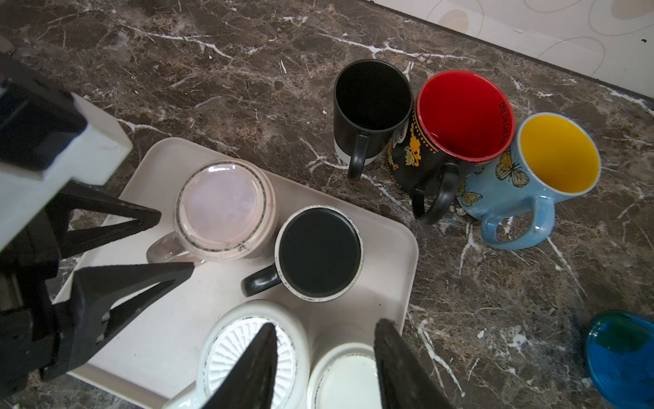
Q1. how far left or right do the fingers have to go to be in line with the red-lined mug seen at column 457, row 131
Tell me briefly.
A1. Just about 18.2 centimetres right.

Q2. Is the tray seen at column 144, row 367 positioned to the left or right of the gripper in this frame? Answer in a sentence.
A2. I'd say left.

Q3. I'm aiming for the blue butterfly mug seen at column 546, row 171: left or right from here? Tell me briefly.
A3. Right, that's it.

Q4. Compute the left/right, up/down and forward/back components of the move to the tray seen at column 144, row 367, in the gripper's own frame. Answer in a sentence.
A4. In the end effector's frame, the offset from the fingertips to the tray seen at column 144, row 367 is 19.8 centimetres left, 17.6 centimetres down and 8.8 centimetres forward.

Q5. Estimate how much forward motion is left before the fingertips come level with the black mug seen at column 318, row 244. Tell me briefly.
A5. Something like 10.5 centimetres.

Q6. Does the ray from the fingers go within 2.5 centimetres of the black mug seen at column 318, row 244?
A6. No

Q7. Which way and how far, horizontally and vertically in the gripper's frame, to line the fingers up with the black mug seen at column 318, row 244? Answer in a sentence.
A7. It's 0.5 centimetres left and 3.6 centimetres down in the gripper's frame.

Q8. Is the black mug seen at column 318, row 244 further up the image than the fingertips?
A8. Yes.

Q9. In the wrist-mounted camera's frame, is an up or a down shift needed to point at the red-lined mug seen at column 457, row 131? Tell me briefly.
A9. In the picture, up.

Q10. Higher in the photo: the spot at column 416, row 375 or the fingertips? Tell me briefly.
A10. In the photo, the fingertips appear higher than the spot at column 416, row 375.

